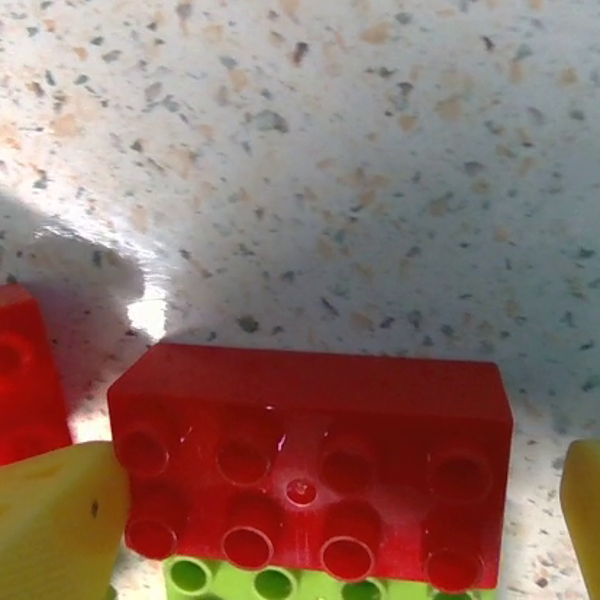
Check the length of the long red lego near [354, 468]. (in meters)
0.061
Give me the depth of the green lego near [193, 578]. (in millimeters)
105
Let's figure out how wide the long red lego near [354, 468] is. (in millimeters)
35
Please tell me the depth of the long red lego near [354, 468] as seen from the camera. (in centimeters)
8.5
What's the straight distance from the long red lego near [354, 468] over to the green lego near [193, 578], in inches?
1.8
